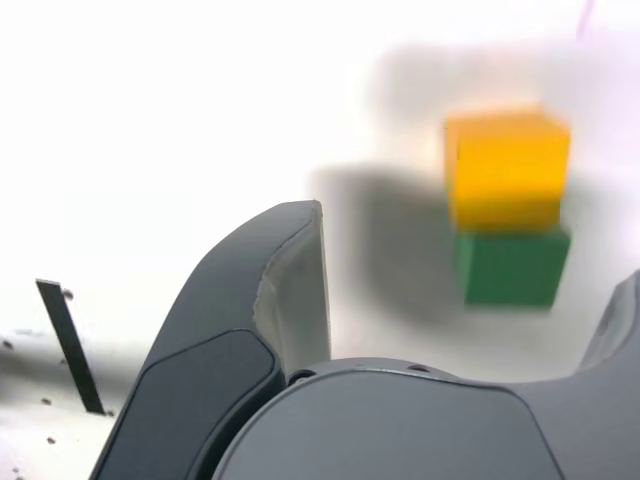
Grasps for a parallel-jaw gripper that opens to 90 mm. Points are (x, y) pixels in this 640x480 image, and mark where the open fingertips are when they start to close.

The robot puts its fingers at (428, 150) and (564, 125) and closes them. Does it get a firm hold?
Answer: Yes

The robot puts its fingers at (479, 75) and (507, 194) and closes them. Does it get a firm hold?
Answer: No

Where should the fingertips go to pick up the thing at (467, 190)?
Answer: [[422, 207], [576, 199]]

